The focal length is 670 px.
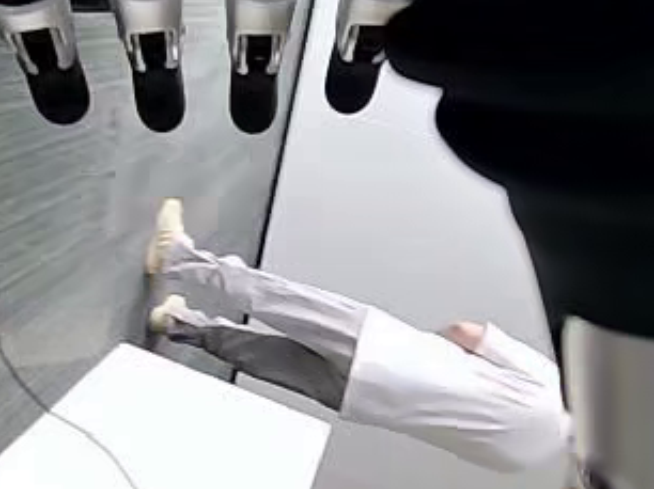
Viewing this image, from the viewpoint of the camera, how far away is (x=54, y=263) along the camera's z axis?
1.44 metres

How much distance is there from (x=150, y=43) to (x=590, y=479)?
0.19 meters

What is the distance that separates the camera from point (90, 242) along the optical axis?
156.1 cm

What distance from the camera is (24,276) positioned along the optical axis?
1347 millimetres

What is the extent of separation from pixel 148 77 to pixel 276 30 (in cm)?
5.6

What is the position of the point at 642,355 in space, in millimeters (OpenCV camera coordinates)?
(74, 26, 168)

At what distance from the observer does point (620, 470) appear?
19.4 cm

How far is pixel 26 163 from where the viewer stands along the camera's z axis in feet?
4.03

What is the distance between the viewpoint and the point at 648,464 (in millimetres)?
188

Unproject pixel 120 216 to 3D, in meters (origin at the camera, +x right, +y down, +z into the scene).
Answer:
(-0.529, -0.071, 1.667)

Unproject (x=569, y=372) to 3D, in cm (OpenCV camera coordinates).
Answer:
(6.6, 3.5, 19.1)

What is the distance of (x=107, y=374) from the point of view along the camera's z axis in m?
1.93

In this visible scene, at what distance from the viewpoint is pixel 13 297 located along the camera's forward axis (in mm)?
1337

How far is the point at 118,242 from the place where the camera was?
1.70 meters
